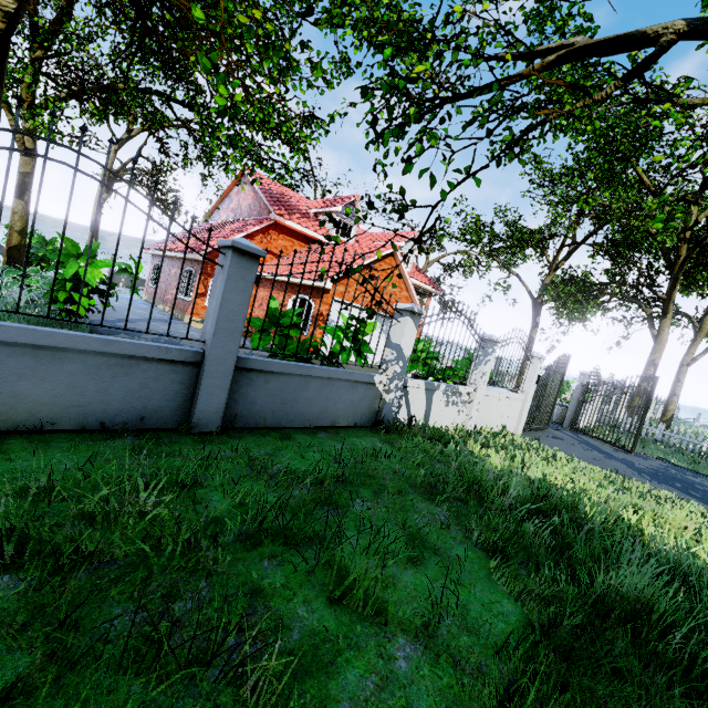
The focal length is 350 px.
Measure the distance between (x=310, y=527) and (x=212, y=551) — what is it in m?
0.93

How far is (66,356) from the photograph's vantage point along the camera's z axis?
331 cm

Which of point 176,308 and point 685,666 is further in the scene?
point 176,308

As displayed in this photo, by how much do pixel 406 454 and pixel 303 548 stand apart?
2.92m

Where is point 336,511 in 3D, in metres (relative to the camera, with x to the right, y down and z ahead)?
(-0.16, 1.44, 3.24)

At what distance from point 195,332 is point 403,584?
46.8 feet

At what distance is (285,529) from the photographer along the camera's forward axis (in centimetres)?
279

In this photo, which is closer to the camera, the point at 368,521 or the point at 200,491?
the point at 200,491

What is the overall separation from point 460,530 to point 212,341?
332cm

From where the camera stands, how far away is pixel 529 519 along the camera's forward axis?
4105mm

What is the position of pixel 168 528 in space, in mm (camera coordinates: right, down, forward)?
(-1159, 1090, 2215)

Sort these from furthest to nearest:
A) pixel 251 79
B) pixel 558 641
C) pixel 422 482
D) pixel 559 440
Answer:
pixel 559 440
pixel 251 79
pixel 422 482
pixel 558 641

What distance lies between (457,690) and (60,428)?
384cm

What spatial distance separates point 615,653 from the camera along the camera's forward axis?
7.46ft

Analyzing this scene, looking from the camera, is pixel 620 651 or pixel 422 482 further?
pixel 422 482

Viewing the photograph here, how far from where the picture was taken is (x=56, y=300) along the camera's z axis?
830cm

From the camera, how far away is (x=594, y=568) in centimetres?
317

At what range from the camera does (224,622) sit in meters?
1.87

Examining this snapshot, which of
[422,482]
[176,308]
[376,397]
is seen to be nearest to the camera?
[422,482]

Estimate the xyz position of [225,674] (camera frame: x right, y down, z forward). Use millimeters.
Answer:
(-574, 1427, 1577)

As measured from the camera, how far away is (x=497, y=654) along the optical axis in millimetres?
2088

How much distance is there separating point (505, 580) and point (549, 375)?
1106 cm

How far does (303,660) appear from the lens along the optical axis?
69.9 inches
